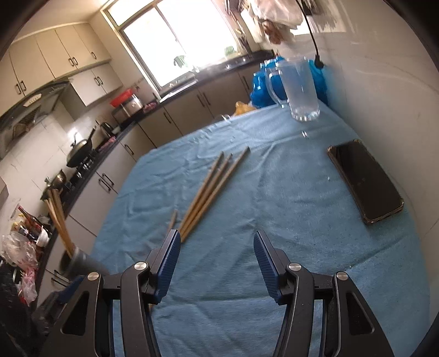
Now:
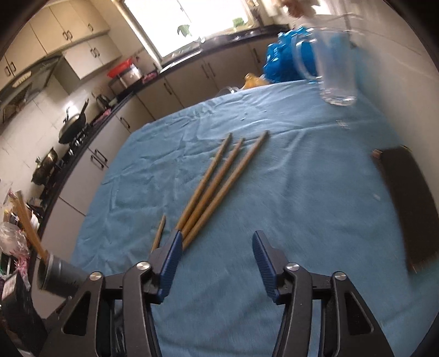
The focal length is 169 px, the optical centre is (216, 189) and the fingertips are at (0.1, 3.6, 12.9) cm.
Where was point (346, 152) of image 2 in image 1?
[306, 153]
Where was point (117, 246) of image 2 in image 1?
[136, 239]
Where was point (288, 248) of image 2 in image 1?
[262, 216]
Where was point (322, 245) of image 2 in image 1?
[286, 213]
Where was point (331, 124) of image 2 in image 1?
[296, 135]
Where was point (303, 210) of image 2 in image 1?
[272, 193]
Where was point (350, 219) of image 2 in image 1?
[307, 195]
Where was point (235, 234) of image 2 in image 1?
[226, 214]
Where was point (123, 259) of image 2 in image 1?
[142, 247]
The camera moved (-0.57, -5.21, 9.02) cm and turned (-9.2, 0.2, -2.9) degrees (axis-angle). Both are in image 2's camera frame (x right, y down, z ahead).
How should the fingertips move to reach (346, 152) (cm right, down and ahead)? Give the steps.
Same point in image 1: (306, 153)
Lens distortion: too large to triangulate
Estimated depth ~ 17.2 cm
Right of the camera ~ 17.5 cm
Down from the camera ~ -5.0 cm
From the fingertips = (right, down, depth) - fingertips = (17.5, -5.0, 17.2) - (0.1, 3.6, 12.9) = (17.4, -8.6, 4.3) cm
Between the fingers? no
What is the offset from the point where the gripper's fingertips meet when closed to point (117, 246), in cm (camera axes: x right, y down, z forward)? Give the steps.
Same point in image 1: (136, 239)
Lens distortion: too large to triangulate
Estimated depth ~ 24.2 cm
Right of the camera ~ -17.0 cm
Down from the camera ~ 9.8 cm
From the fingertips = (right, down, depth) - fingertips = (-17.0, 9.8, 24.2) - (0.1, 3.6, 12.9) = (-17.1, 6.2, 11.3) cm
Between the fingers? no
